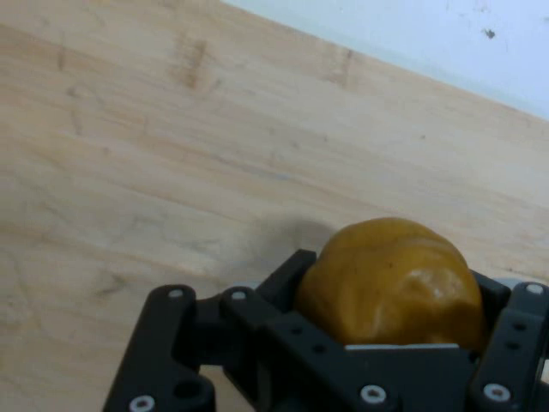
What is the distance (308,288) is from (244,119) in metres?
0.090

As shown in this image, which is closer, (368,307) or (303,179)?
(368,307)

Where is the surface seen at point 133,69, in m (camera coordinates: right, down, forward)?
(-0.058, -0.056, 0.215)

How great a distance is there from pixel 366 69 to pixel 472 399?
17.6cm

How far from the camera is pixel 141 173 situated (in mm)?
201

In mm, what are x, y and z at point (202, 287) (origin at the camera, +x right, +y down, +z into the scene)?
(-27, 31, 193)

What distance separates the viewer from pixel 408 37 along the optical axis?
0.261 m

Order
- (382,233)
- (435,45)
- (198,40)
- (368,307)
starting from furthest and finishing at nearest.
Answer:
(435,45) → (198,40) → (382,233) → (368,307)

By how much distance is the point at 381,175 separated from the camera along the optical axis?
0.225 m

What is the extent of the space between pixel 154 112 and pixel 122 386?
5.17 inches

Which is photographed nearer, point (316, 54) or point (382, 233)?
point (382, 233)

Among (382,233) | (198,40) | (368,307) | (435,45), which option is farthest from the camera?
(435,45)

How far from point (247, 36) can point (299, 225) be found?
89 millimetres

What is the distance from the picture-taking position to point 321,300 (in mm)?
151

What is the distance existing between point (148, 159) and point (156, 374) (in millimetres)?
113

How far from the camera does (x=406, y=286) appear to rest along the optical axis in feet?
0.474

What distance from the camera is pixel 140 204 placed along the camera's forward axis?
0.198 meters

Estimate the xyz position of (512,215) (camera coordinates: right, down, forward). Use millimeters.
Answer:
(106, 4, 234)

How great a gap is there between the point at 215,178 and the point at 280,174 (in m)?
0.027

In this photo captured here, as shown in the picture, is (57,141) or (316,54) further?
(316,54)

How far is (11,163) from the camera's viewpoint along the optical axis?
19.1 cm

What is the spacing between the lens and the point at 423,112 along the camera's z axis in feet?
0.787

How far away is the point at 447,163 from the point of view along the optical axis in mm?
235
